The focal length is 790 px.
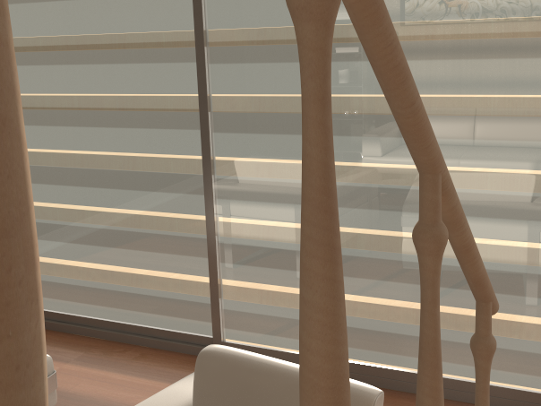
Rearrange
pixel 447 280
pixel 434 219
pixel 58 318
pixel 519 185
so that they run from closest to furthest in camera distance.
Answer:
pixel 434 219, pixel 519 185, pixel 447 280, pixel 58 318

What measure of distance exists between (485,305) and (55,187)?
3.11 metres

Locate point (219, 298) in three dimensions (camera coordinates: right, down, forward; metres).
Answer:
(-0.25, 0.47, 3.92)

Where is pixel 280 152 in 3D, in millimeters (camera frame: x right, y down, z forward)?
(46, -227, 3593)

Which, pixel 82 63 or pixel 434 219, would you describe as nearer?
pixel 434 219

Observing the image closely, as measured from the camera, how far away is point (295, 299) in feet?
12.3

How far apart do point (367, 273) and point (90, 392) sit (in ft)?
4.59

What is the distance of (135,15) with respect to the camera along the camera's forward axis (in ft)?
12.4

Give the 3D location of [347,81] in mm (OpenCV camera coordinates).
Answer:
(329, -518, 3379)

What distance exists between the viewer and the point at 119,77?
3.91 m

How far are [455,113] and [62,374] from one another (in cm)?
225

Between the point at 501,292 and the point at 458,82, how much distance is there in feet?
2.89

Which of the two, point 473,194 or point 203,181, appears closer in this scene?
point 473,194

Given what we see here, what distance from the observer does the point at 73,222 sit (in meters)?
4.24

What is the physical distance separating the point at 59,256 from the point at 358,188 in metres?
1.81

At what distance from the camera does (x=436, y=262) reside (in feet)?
3.78

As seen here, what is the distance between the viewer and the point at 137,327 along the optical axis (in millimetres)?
4214

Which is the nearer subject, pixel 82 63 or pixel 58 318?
pixel 82 63

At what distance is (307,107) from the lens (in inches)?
28.7

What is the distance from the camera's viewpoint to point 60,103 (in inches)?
161

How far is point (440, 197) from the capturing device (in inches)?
44.8

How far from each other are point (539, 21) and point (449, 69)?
1.25 ft

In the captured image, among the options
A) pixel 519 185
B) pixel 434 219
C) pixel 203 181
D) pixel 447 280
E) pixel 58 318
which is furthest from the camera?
pixel 58 318
